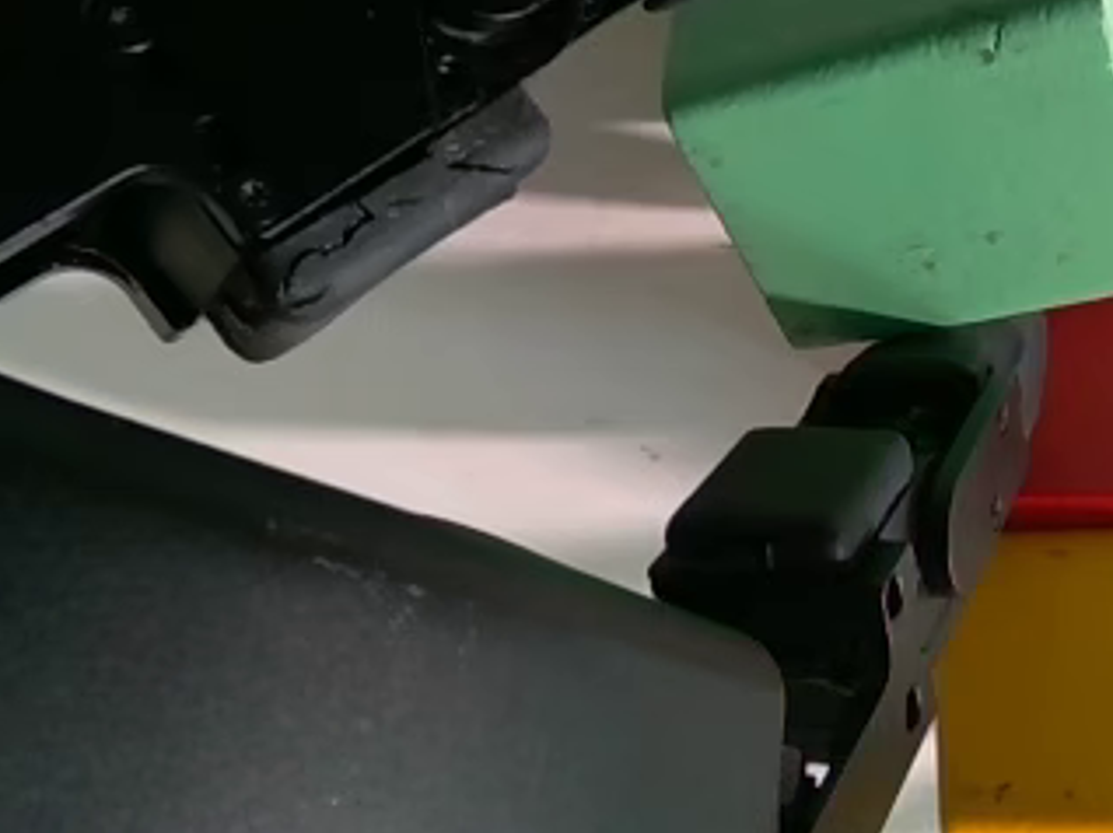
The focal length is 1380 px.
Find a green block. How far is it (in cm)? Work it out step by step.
Location: (894, 92)
Endpoints: (668, 120), (1107, 29)
Size in pixels = √((1107 - 668)² + (120 - 29)²) = 448 px
True size ≈ 4.8 cm
Depth = focal length · true size / size in pixels = 1380 · 4.8 / 448 = 14.8 cm
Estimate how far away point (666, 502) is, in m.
0.297
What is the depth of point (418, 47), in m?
0.088
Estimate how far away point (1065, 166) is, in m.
0.154
